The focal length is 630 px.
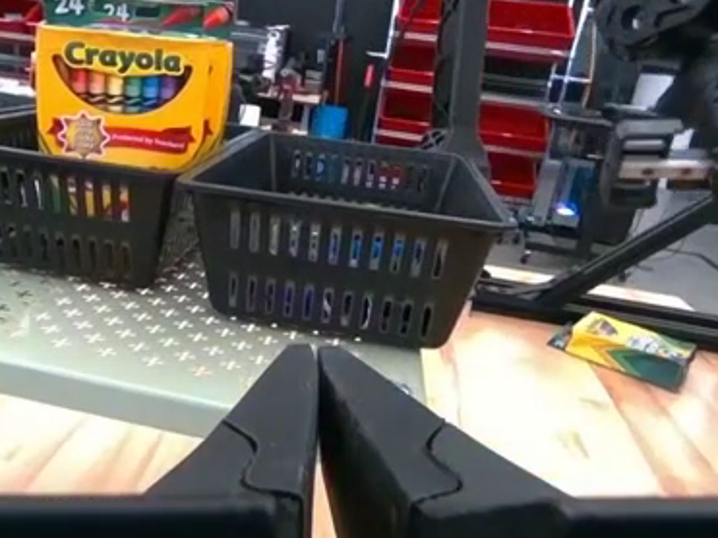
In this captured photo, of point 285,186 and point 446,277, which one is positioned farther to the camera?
point 285,186

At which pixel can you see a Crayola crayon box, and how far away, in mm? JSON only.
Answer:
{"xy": [130, 89], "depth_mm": 259}

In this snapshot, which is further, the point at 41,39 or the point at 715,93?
the point at 715,93

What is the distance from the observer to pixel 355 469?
77 mm

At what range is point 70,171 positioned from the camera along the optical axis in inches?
8.41

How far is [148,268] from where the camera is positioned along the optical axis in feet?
0.773

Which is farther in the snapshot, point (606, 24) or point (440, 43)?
point (440, 43)

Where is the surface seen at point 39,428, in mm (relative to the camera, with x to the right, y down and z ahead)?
(-208, 105, 382)

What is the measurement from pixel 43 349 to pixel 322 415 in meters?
0.138

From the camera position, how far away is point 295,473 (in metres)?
0.063

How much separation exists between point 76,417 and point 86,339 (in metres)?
0.242

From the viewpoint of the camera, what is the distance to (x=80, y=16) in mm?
255

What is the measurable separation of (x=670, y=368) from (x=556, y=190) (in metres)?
3.475

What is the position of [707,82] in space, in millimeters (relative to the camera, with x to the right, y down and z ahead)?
(213, -116, 425)

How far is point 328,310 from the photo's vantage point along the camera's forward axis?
226 millimetres

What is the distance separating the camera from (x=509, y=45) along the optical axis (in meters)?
4.375

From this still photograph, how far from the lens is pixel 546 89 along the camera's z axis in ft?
13.609

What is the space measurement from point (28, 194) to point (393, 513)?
0.208m
